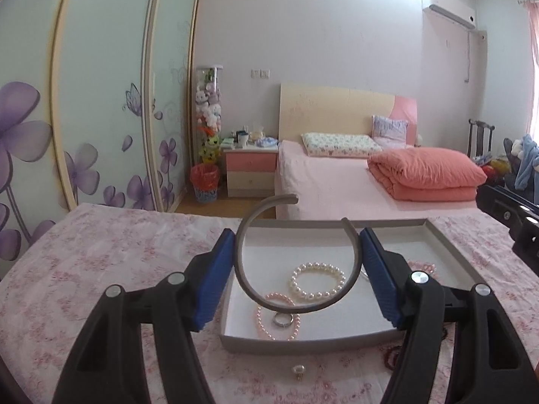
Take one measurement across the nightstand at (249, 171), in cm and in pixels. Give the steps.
True span ≈ 45.7 cm
Opposite edges: (249, 197), (250, 145)
Apparent span = sqrt((250 - 249)^2 + (197 - 145)^2) = 52 px
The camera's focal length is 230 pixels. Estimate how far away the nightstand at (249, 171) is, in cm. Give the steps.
Depth = focal length * true span / apparent span = 230 * 45.7 / 52 = 202.1 cm
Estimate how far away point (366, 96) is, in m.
2.166
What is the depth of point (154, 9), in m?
0.970
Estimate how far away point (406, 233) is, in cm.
37.3
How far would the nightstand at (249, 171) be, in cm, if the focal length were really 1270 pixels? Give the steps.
Depth = focal length * true span / apparent span = 1270 * 45.7 / 52 = 1116.1 cm
